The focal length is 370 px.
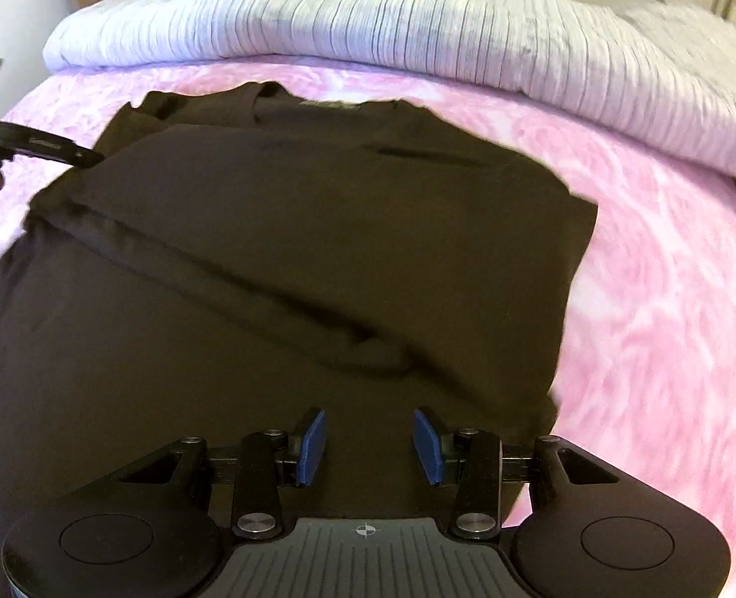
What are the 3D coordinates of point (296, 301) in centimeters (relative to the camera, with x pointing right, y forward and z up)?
(-4.2, 21.9, -0.1)

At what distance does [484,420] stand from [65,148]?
1.390 feet

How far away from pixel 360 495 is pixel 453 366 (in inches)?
3.35

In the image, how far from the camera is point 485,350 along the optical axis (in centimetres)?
20.4

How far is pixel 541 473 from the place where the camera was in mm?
72

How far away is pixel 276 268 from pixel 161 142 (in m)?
0.20

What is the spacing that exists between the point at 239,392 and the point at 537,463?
164mm

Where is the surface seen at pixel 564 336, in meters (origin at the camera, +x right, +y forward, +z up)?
(0.125, 0.213, -0.022)

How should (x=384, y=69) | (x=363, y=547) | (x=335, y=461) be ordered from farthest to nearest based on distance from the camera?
(x=384, y=69) → (x=335, y=461) → (x=363, y=547)

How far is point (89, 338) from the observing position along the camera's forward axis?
8.29 inches

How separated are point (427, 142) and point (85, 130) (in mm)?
440

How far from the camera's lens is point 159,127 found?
31.4 cm

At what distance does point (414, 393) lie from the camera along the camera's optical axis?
0.642 feet

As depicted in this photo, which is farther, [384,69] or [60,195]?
[384,69]

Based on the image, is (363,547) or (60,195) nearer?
(363,547)

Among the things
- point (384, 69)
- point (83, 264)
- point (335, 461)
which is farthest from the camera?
point (384, 69)

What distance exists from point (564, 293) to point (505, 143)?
169mm

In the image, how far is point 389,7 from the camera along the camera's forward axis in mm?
306

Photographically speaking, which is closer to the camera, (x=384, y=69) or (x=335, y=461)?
(x=335, y=461)

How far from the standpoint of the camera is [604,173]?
0.30m

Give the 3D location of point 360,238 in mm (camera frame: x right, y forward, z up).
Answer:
(-5, 242, 40)

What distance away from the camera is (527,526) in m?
0.05

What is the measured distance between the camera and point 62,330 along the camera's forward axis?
0.21 meters
